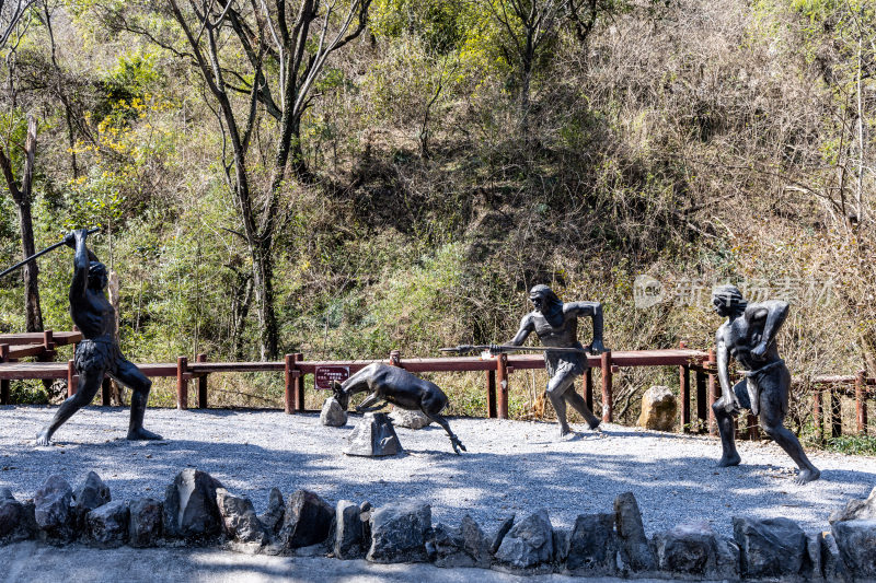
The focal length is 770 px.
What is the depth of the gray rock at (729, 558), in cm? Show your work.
Edge pixels: (728, 538), (728, 579)
True span: about 24.4 cm
Span in pixels = 579 - 538 = 41 px
Distance = focal length * true span / span in pixels = 770 * 24.4 / 41 = 458.2 cm
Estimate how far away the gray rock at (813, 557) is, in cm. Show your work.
Edge pixels: (813, 533), (813, 582)
True span: about 28.7 cm
Span in pixels = 582 - 533 = 49 px
Distance = focal length * true span / span in pixels = 770 * 28.7 / 49 = 451.0 cm
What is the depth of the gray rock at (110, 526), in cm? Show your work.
Edge pixels: (111, 501), (111, 547)
True span: about 30.5 cm
Span in pixels = 547 - 501 = 46 px
Distance = focal length * true span / span in pixels = 770 * 30.5 / 46 = 510.5 cm
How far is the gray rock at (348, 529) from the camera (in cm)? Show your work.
Edge pixels: (351, 501), (347, 559)
True span: about 37.0 cm
Span in pixels = sqrt((351 - 347)^2 + (559 - 501)^2) = 58 px
Distance = focal length * true span / span in pixels = 770 * 37.0 / 58 = 491.2 cm
